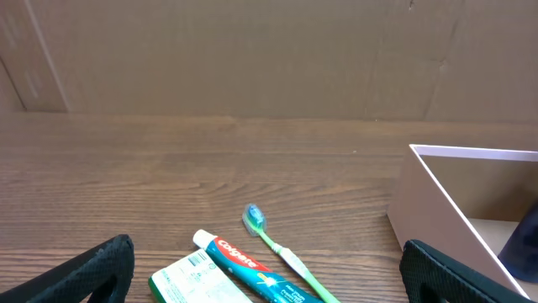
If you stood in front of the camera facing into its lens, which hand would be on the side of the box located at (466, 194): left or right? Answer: left
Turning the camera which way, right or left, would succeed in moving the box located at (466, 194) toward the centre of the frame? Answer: right
